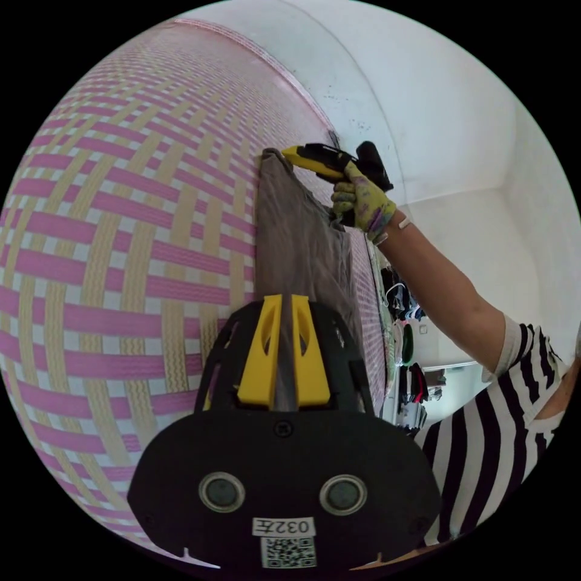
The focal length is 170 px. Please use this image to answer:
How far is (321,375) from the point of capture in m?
0.070

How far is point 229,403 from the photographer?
0.057 meters

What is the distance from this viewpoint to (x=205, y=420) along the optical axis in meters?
0.045

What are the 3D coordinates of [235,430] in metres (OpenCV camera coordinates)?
(-0.019, 0.044, 0.043)

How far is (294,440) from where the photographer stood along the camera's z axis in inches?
1.65

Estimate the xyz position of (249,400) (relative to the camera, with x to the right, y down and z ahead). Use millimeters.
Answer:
(-17, 43, 60)

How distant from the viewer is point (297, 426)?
0.150ft

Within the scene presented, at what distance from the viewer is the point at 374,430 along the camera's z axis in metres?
0.043

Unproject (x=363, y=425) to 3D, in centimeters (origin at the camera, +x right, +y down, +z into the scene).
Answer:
(2.4, 4.4, 4.5)

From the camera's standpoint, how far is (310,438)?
42 millimetres

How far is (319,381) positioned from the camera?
6.7 cm

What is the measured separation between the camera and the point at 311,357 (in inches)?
3.05
